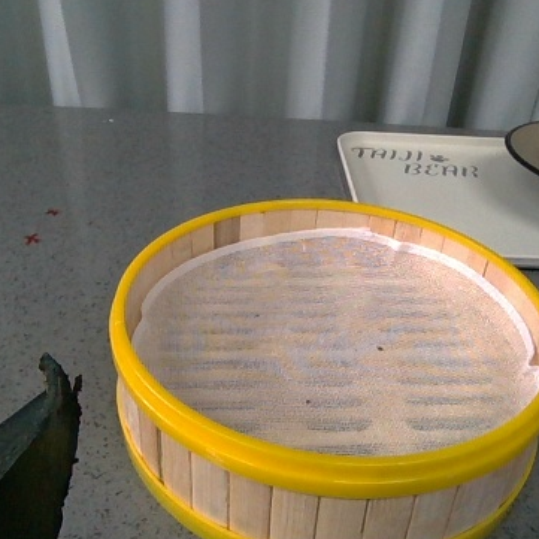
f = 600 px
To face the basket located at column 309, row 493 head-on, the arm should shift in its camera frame down.
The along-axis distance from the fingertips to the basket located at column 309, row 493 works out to 0.07 m.
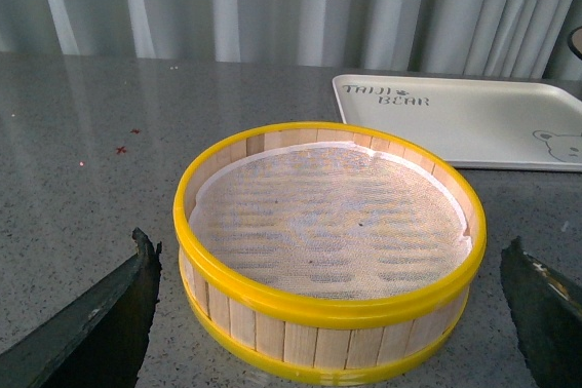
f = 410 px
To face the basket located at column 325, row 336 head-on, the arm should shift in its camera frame down.
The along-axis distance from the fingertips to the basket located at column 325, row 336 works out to 0.07 m.
